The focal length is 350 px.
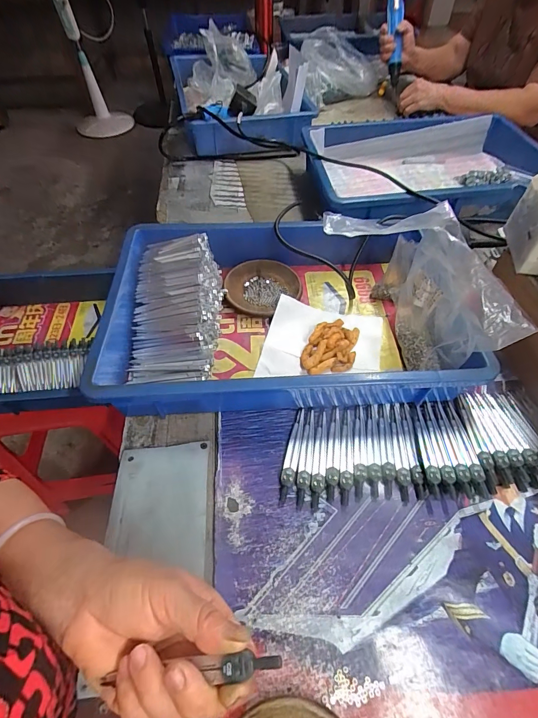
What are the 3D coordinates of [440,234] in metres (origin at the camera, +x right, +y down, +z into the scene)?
(0.184, -0.133, 0.376)

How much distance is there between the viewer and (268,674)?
0.288 meters

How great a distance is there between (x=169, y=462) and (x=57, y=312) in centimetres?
51.7

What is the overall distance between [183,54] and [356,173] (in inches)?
25.26

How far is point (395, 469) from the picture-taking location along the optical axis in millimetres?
377

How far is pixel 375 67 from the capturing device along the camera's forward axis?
101.1 cm

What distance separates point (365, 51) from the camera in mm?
1003

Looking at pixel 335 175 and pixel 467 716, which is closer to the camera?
pixel 467 716

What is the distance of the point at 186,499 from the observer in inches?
13.95

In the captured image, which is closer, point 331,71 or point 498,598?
point 498,598

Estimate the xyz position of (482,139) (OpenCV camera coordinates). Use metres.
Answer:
(0.454, -0.464, 0.740)

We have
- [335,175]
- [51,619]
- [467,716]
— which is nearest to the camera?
[51,619]

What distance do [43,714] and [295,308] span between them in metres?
0.432

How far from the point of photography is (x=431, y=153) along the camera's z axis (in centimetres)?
74.5

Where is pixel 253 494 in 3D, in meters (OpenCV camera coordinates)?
(-0.016, 0.141, 0.370)

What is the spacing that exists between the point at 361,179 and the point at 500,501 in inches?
24.50

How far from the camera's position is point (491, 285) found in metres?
0.345

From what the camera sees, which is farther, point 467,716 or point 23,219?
point 23,219

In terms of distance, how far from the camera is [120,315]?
0.455m

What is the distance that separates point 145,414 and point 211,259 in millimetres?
232

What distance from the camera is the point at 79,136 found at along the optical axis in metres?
1.898

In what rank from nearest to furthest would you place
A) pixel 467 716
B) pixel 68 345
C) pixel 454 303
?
pixel 467 716
pixel 454 303
pixel 68 345

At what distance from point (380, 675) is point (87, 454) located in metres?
0.970
